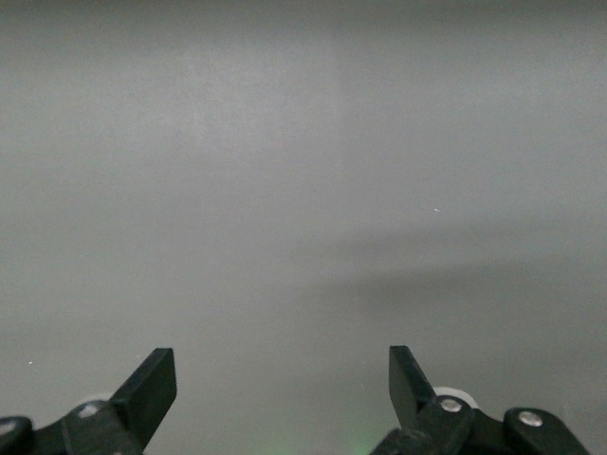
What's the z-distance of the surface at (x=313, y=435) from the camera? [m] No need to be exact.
0.65
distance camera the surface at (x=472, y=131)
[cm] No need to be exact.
55
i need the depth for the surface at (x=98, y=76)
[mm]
532
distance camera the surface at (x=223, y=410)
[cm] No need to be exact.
64
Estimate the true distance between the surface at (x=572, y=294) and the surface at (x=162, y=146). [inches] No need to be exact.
27
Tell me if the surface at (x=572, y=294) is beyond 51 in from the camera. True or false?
false
